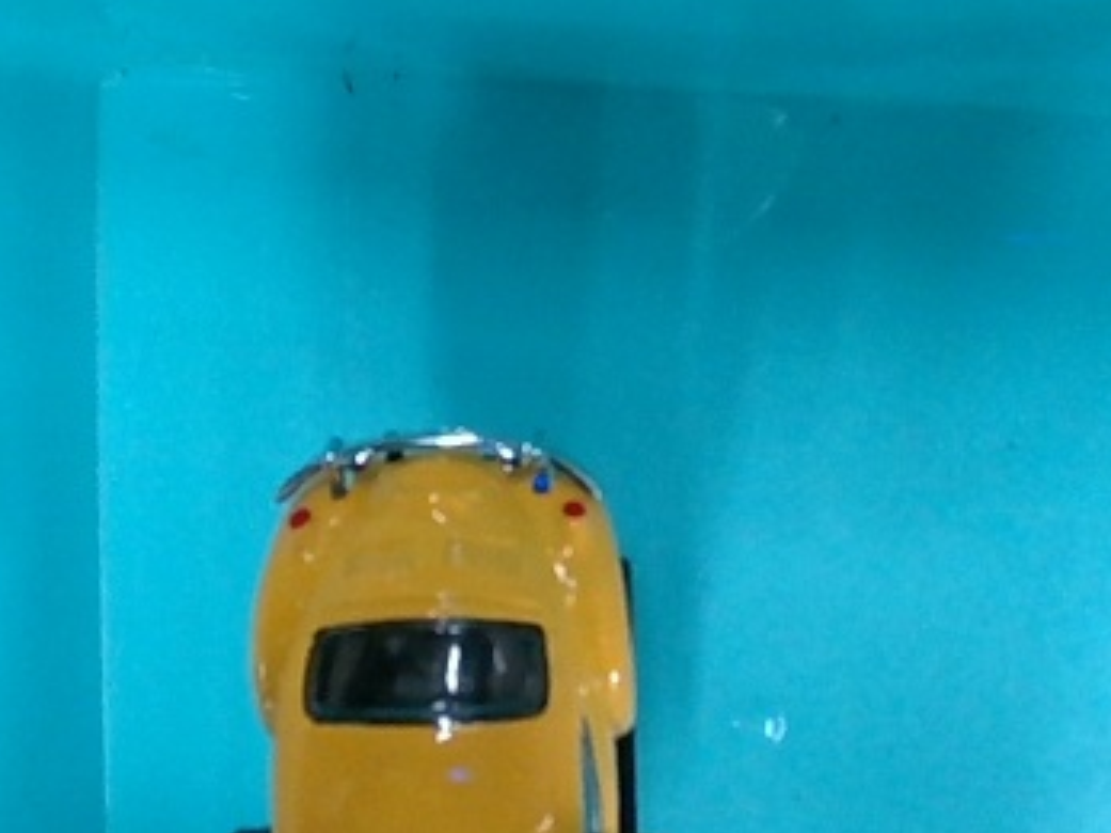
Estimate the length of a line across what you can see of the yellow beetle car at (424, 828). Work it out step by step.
Real span ≈ 4.0 cm
Endpoints: (273, 828), (622, 828)
Apparent span = 622 - 273 = 349 px
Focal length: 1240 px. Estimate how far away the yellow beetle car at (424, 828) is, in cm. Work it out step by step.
Depth = focal length * real span / apparent span = 1240 * 4.0 / 349 = 14.2 cm
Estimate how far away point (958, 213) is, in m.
0.196
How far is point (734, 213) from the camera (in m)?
0.209
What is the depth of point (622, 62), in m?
0.196
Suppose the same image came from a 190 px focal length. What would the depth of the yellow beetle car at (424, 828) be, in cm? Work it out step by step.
Depth = focal length * real span / apparent span = 190 * 4.0 / 349 = 2.2 cm
